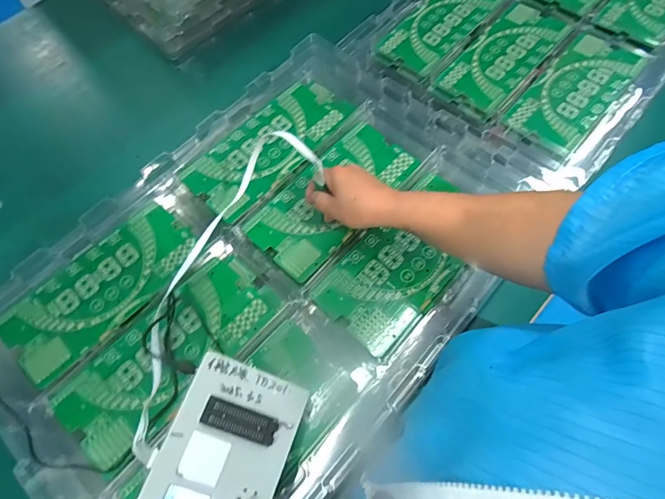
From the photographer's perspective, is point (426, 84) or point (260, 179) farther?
point (426, 84)

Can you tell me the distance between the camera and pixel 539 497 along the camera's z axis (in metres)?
0.165

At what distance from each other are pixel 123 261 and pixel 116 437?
208 mm

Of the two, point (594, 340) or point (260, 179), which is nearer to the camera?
point (594, 340)

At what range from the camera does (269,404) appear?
373 millimetres

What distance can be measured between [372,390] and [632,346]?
0.982 ft

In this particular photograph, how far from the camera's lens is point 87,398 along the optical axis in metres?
0.441

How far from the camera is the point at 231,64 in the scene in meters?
0.820

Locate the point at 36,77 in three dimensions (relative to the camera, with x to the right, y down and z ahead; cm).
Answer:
(-74.6, -43.4, 101.3)

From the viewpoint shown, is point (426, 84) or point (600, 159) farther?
point (426, 84)

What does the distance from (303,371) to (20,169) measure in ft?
2.123

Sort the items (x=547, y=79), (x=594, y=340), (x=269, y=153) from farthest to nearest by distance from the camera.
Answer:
(x=547, y=79) → (x=269, y=153) → (x=594, y=340)

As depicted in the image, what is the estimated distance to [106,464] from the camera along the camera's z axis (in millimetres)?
414

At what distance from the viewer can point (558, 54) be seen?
2.130ft

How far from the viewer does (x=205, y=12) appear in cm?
75.2

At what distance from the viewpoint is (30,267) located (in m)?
0.515

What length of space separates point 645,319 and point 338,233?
36.7 centimetres

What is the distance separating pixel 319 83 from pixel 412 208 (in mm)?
355

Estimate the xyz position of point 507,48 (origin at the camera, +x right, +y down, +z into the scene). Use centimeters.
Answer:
(28.8, -33.1, 66.3)

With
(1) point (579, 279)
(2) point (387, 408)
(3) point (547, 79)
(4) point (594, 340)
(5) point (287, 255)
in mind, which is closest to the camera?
(4) point (594, 340)

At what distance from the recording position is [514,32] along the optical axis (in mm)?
674

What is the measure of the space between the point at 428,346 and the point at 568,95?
1.508 feet

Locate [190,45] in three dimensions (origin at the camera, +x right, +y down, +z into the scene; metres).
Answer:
(-0.275, -0.394, 0.778)
